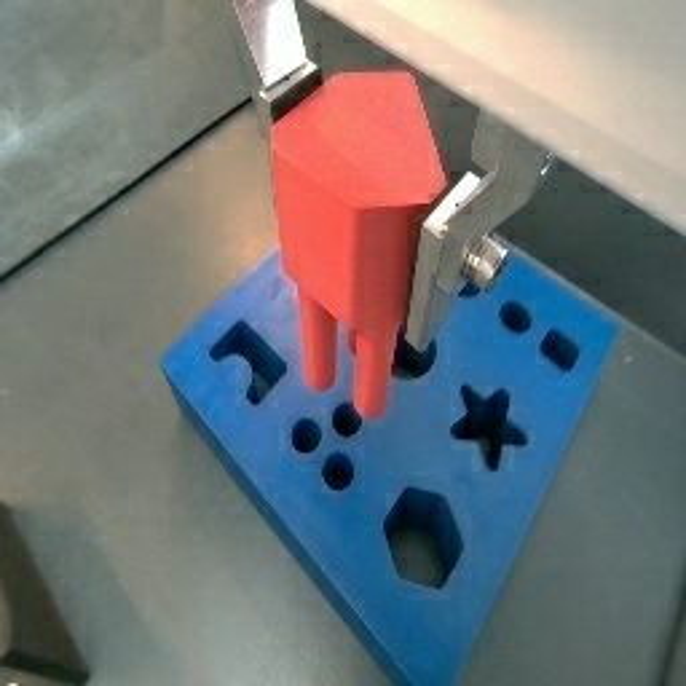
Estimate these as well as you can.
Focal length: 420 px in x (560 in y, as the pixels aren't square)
* **the blue foam board at x=405, y=470-pixel x=379, y=296 closer to camera:** pixel x=379, y=296
* **pixel x=486, y=38-pixel x=389, y=531 closer to camera:** pixel x=486, y=38
* **pixel x=411, y=314-pixel x=178, y=564 closer to camera:** pixel x=411, y=314
* **pixel x=301, y=569-pixel x=36, y=349 closer to camera:** pixel x=301, y=569
* **distance between pixel x=389, y=531 and the blue foam board at x=405, y=470:** 4 cm
* **distance from pixel x=178, y=564 to pixel x=379, y=296:** 22 cm
* **d(pixel x=411, y=314, pixel x=36, y=349):** 35 cm
* **Euclidean pixel x=486, y=38–pixel x=301, y=569:** 25 cm
